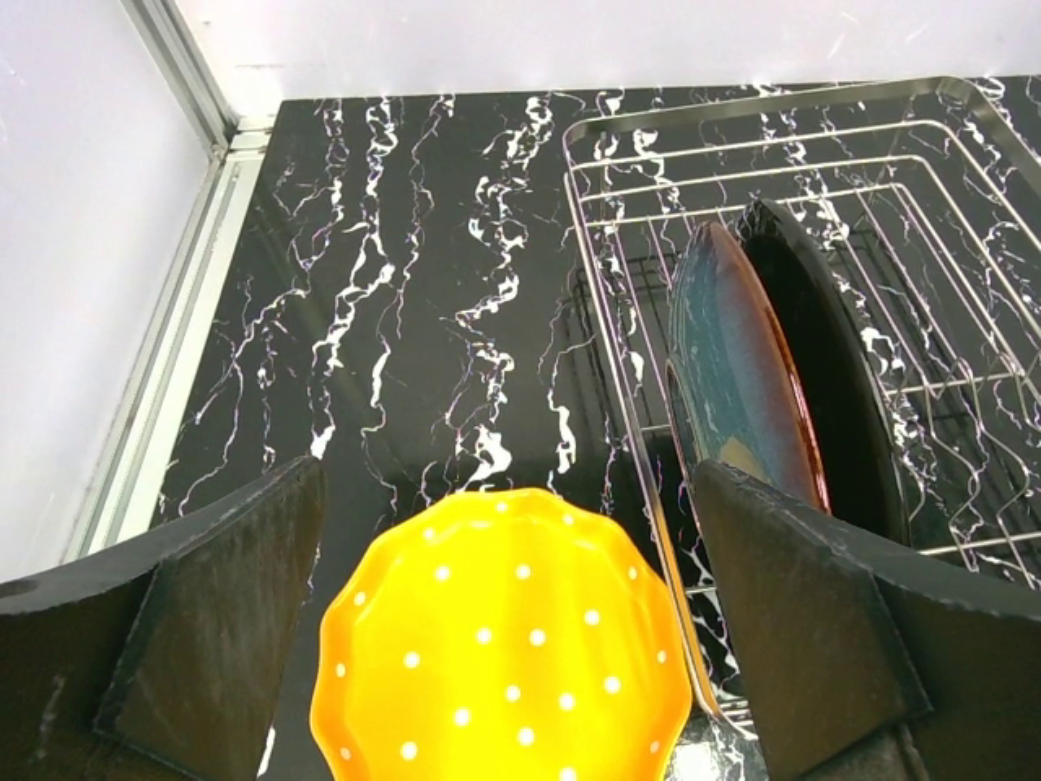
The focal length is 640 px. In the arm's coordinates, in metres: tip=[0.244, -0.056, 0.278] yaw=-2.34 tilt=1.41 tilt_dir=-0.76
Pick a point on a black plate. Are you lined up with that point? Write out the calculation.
Black plate: pixel (843, 399)
Going straight down, the gripper lands at: (536, 647)
Gap right in the image ≈ 0.109 m
Gap up in the image ≈ 0.053 m
Image right, in the arm's axes = (cos(yaw), sin(yaw)) = (cos(-2.34), sin(-2.34)) = (-0.696, -0.718)
Image up, in the arm's axes = (-sin(yaw), cos(yaw)) = (0.718, -0.696)
Move = gap right × image right + gap up × image up = 0.109 × (-0.696, -0.718) + 0.053 × (0.718, -0.696) = (-0.038, -0.115) m
New position = tip + move = (0.244, -0.056) + (-0.038, -0.115) = (0.206, -0.171) m
Length of the move = √((-0.038)² + (-0.115)²) = 0.121 m
Lined up (within 0.02 m)? 0.121 ≥ 0.02, so no
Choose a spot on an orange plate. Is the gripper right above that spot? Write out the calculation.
Orange plate: pixel (500, 635)
Going straight down, the gripper lands at: (536, 647)
Gap right in the image ≈ -0.020 m
Gap up in the image ≈ 0.007 m
Image right, in the arm's axes = (cos(yaw), sin(yaw)) = (cos(-2.34), sin(-2.34)) = (-0.696, -0.718)
Image up, in the arm's axes = (-sin(yaw), cos(yaw)) = (0.718, -0.696)
Move = gap right × image right + gap up × image up = -0.020 × (-0.696, -0.718) + 0.007 × (0.718, -0.696) = (0.019, 0.009) m
New position = tip + move = (0.244, -0.056) + (0.019, 0.009) = (0.263, -0.047) m
Length of the move = √(0.019² + 0.009²) = 0.021 m
Lined up (within 0.02 m)? 0.021 ≥ 0.02, so no
